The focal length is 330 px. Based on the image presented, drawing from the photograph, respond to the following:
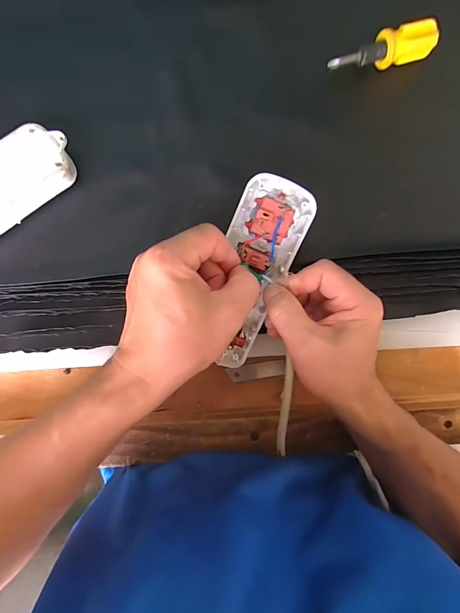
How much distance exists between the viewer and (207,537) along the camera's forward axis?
0.196 m

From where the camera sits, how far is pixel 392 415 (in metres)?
0.239

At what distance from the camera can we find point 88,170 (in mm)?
280

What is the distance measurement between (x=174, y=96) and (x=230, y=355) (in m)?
0.235

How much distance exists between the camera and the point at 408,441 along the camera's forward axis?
0.241 metres

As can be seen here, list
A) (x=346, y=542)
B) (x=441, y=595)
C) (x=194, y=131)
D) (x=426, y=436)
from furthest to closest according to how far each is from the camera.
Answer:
(x=194, y=131)
(x=426, y=436)
(x=346, y=542)
(x=441, y=595)

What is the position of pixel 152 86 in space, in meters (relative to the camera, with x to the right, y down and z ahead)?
(-0.069, -0.197, 0.292)

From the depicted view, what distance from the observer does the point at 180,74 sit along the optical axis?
29.2 cm

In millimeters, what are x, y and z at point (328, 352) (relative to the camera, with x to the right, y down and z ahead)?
(67, 31, 222)

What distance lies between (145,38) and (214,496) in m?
0.392

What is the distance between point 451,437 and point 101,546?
0.325 m

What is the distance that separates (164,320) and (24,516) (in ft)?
0.485

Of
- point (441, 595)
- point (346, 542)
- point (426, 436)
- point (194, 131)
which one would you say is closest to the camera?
point (441, 595)

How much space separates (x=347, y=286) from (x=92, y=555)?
24.7 cm

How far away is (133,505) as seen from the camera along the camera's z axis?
0.837 feet

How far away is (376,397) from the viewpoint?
0.238m

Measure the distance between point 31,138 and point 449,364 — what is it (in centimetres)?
46.1

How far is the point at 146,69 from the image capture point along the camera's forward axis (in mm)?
295

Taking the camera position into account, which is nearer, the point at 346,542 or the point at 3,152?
the point at 346,542

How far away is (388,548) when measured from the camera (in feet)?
0.622

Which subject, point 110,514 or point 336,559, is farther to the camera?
point 110,514

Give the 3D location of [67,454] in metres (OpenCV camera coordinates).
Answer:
(-0.097, 0.089, 0.196)

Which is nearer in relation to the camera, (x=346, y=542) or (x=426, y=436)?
(x=346, y=542)
